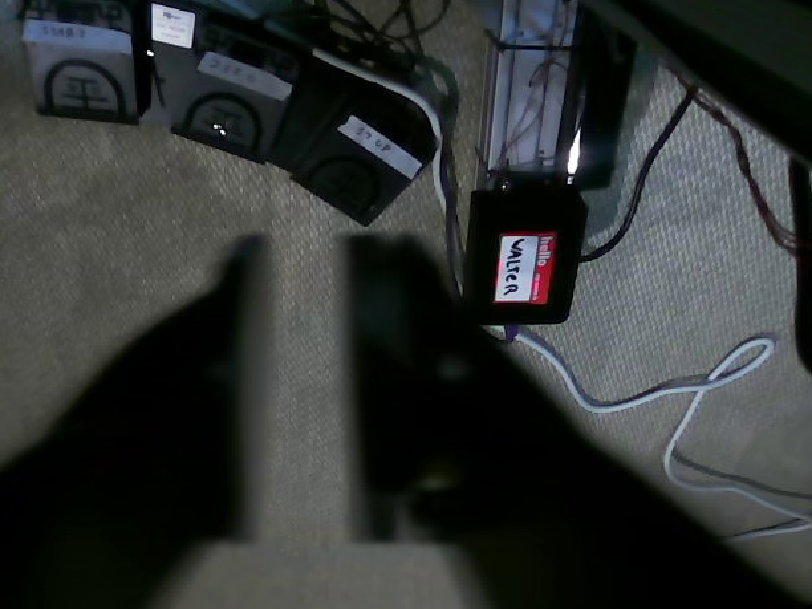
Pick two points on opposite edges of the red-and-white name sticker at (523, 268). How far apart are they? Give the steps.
Physical size ≈ 6.2 cm
Edges: (520, 303), (528, 233)
Size in pixels = √((528 − 520)² + (303 − 233)²) = 70 px
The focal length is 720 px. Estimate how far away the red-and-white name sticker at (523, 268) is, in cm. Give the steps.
Depth = focal length × physical size / size in pixels = 720 × 6.2 / 70 = 63.8 cm
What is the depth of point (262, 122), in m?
0.568
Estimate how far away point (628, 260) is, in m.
0.710
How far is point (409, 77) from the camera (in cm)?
56.7
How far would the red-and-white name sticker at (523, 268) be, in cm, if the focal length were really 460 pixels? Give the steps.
Depth = focal length × physical size / size in pixels = 460 × 6.2 / 70 = 40.7 cm
